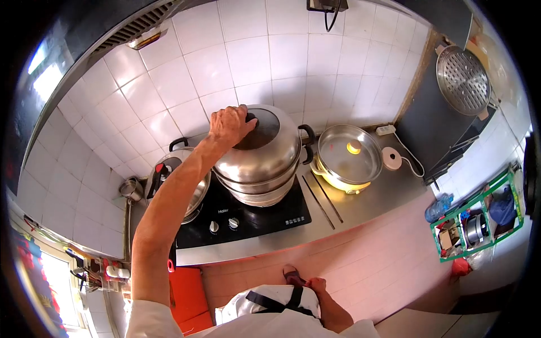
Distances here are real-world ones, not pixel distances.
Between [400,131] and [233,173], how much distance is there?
1.199m

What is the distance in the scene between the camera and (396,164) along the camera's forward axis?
0.857 meters

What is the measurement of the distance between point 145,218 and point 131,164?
0.762 meters

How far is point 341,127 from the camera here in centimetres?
79.3

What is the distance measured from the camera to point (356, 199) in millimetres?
833

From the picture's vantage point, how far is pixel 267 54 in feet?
1.721

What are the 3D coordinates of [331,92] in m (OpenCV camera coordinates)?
(0.285, -0.400, 0.732)

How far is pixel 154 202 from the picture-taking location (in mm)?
251

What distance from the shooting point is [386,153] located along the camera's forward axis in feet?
2.967

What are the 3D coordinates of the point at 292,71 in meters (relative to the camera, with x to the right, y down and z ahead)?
(0.079, -0.415, 0.601)

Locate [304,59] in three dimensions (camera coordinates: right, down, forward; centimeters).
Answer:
(12.7, -45.4, 55.9)

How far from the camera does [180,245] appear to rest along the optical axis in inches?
24.44

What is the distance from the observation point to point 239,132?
371 millimetres

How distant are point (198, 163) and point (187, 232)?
1.536 ft

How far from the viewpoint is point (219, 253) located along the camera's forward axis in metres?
0.790

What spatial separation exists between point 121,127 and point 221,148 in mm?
644
